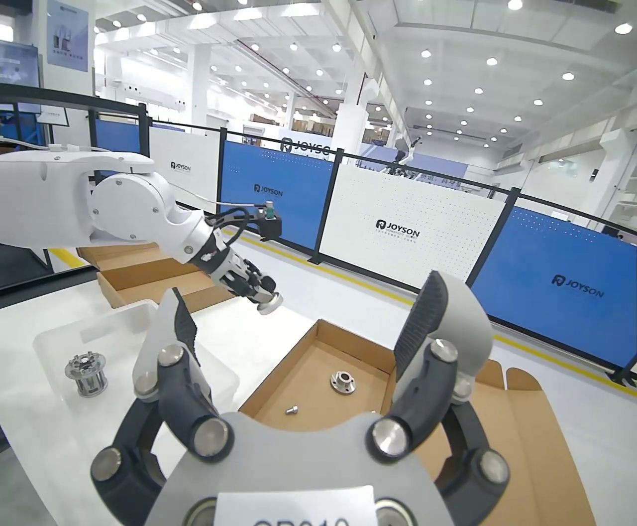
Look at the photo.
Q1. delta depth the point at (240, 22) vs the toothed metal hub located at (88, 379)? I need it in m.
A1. 2.61 m

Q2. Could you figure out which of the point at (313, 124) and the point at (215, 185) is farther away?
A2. the point at (313, 124)

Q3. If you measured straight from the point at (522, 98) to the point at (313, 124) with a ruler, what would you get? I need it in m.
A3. 3.83 m

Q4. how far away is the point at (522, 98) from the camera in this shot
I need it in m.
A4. 3.54 m

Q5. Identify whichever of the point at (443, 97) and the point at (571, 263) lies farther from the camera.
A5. the point at (443, 97)

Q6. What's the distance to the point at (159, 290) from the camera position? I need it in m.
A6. 0.68 m

